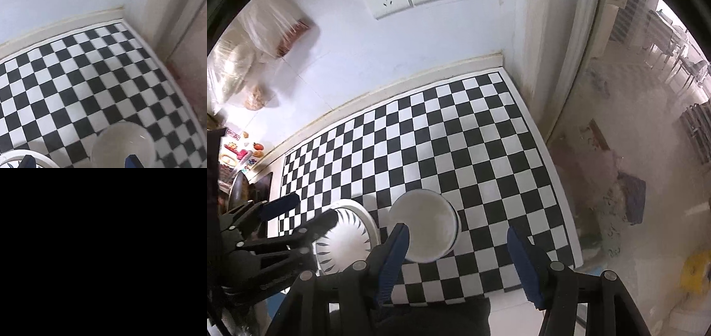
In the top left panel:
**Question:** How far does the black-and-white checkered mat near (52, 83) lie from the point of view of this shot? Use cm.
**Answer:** 37.5 cm

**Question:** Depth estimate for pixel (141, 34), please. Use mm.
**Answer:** 587 mm

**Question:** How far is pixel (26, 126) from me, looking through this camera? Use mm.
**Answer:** 315 mm

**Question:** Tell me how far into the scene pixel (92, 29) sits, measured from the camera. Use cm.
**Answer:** 48.8 cm

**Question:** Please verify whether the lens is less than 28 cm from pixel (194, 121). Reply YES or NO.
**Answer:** NO

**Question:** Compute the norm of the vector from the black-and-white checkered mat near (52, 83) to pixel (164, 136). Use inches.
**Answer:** 11.8 in

